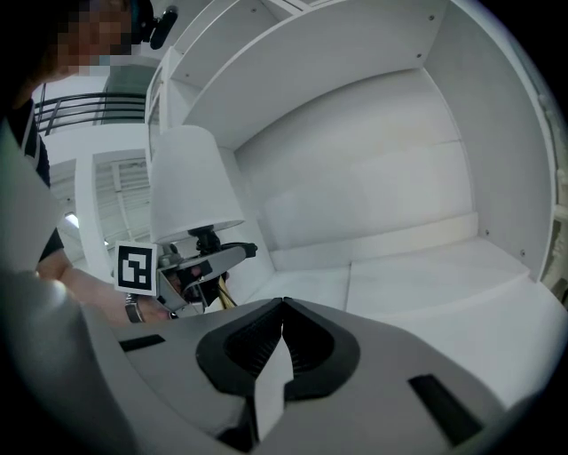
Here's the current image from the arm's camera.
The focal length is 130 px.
Which would the camera see as farther away: the surface at x=240, y=130 or the surface at x=217, y=125? Format: JSON
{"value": "surface at x=240, y=130"}
Is the surface at x=307, y=236 nearer the camera than the surface at x=383, y=210 is? Format: JSON
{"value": false}
Quick one: depth of the surface at x=311, y=202 (cm)? Format: JSON
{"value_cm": 40.0}
How far into the scene is the surface at x=278, y=256, counting from the camera (cm)? Format: JSON
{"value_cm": 49.7}
Is the surface at x=305, y=227 less than 90cm from the camera? Format: JSON
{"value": true}
